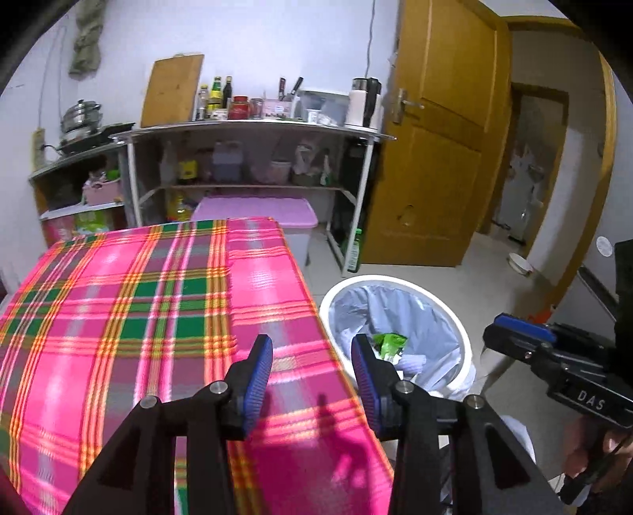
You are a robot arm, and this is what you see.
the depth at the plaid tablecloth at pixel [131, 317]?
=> Around 23.8 cm.
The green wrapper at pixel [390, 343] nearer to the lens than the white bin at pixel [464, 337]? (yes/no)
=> No.
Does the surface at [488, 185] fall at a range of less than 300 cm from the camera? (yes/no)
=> Yes.
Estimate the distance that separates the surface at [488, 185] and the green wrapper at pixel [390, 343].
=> Around 147.2 cm.
